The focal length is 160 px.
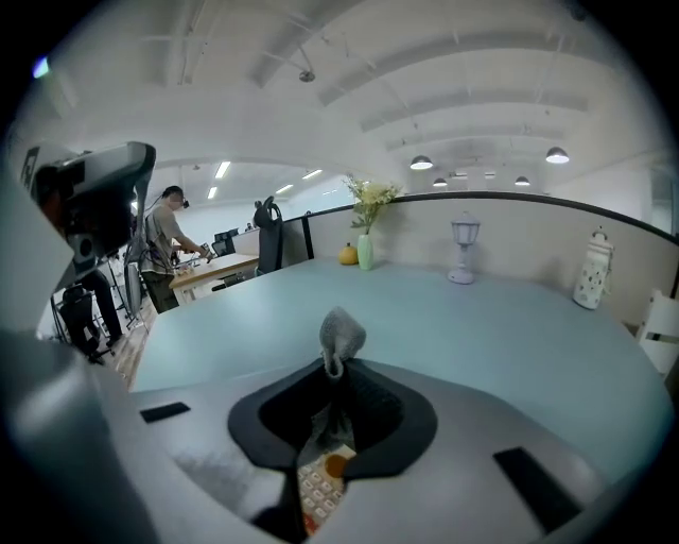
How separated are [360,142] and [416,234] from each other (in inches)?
168.47

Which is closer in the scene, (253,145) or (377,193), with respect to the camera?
(377,193)

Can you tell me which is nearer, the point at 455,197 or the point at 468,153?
the point at 455,197

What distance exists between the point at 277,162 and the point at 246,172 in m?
2.367

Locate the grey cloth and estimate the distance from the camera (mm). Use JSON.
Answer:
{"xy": [342, 335], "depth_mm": 100}

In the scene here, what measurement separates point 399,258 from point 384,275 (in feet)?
0.505

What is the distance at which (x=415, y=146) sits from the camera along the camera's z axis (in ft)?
12.513

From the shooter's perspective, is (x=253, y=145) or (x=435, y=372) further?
(x=253, y=145)

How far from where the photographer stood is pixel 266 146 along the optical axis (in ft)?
6.899

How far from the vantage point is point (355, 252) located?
0.658m

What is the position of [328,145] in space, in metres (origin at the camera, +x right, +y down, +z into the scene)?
(-0.269, -2.792, 2.837)

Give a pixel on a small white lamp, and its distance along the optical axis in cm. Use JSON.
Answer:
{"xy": [462, 254], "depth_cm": 37.5}

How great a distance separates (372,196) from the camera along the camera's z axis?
18.50 inches

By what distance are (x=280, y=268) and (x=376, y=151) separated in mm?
4692

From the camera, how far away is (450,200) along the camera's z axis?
1.391ft

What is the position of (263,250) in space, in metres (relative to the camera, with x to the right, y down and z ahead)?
(-0.518, -0.175, 1.002)

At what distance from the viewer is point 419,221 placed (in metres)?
0.512

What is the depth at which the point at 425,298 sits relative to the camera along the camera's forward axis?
344 millimetres

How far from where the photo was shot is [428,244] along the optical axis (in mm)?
517
